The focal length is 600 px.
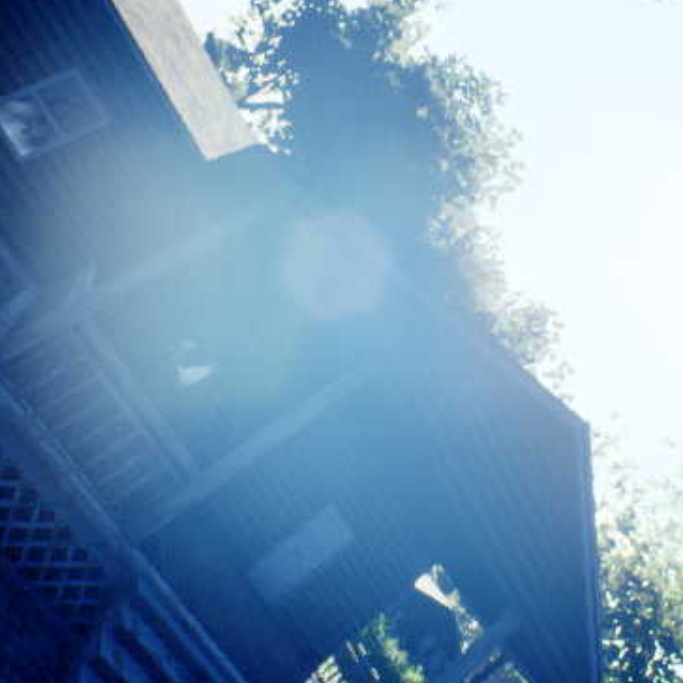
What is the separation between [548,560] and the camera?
985 cm

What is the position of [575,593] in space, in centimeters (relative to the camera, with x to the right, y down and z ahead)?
(391, 410, 1007)

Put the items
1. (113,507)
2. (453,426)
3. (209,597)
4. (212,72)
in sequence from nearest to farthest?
(113,507), (453,426), (209,597), (212,72)

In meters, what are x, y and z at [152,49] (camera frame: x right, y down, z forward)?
(-3.16, -5.01, 10.23)

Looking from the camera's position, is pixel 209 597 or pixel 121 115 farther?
pixel 121 115

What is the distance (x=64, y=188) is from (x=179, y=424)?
483 cm

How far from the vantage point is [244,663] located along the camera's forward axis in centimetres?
947

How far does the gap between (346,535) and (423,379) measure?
282 inches

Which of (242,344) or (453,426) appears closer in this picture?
(453,426)

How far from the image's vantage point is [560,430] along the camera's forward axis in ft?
30.8

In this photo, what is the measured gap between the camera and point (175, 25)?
43.6 ft

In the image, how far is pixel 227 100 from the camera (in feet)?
50.3

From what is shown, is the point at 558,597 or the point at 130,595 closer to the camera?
the point at 130,595

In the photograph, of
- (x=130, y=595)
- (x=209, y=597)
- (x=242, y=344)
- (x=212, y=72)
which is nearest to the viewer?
(x=130, y=595)

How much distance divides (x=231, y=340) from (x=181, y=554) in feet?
44.1

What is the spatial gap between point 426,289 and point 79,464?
4606mm

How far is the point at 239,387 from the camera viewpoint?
12775 millimetres

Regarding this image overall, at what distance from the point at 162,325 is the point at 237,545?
489 centimetres

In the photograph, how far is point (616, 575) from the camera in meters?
46.6

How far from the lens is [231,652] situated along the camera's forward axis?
9.18 m

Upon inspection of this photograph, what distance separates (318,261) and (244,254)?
16.5ft

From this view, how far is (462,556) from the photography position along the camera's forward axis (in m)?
11.1

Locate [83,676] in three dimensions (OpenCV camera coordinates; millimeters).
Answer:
(-2356, 3100, 6628)
